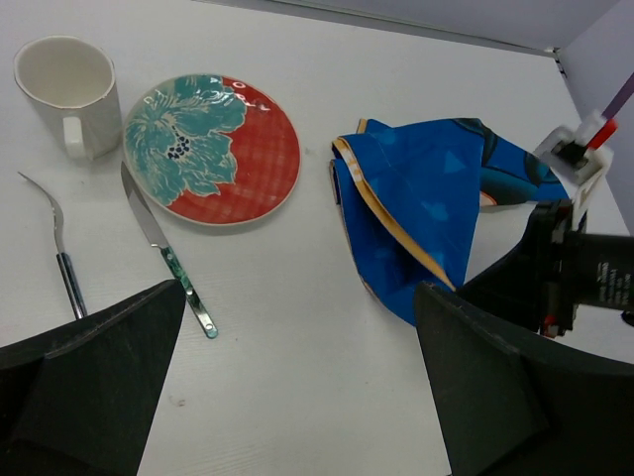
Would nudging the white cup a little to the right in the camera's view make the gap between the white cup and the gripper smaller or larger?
smaller
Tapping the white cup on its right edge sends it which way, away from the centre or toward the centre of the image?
away from the centre
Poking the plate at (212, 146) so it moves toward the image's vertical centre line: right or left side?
left
